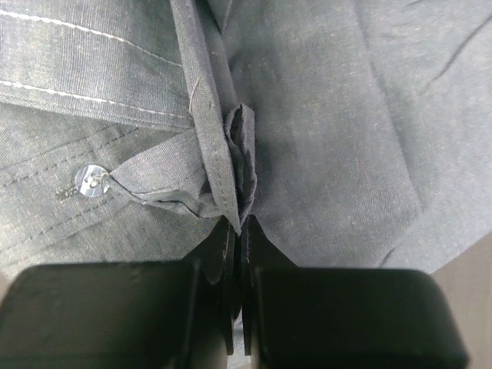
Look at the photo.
**Laying a cloth over one half of the frame, left or right, which half leaves the button seen at (89, 184) uncovered?**
right

**Were the button seen at (89, 184) exchanged with an item placed at the very middle of the picture, in which direction, right or left, would the button seen at (89, 184) be carried?**
right

